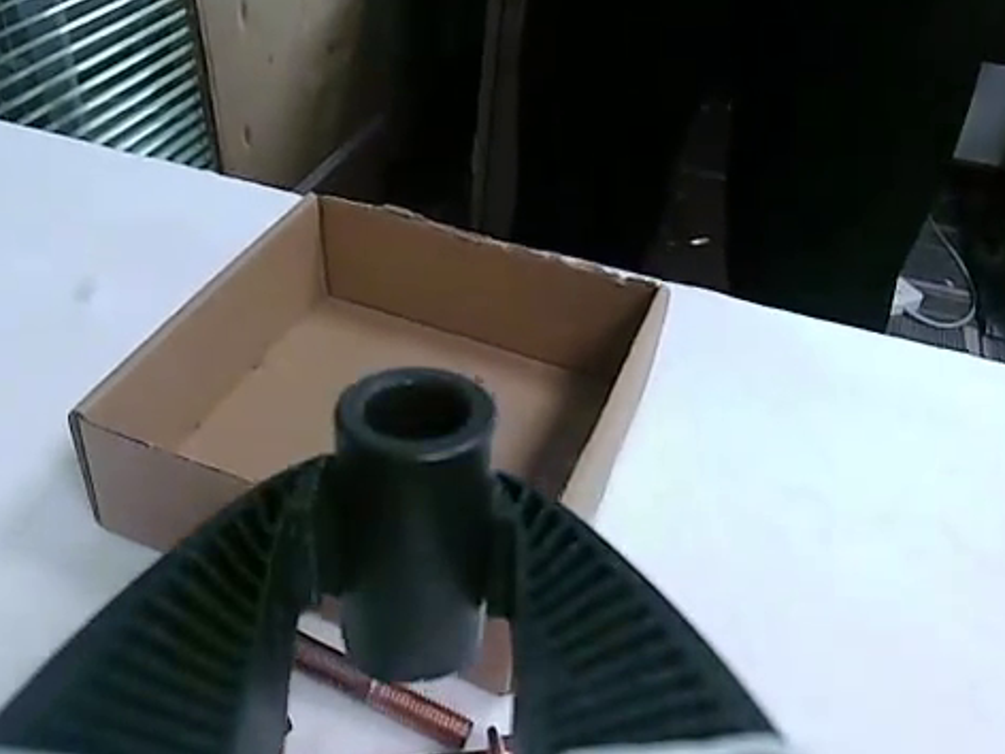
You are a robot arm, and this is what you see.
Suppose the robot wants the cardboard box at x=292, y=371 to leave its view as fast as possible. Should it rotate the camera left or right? Right
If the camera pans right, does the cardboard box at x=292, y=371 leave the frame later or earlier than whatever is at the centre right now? Earlier
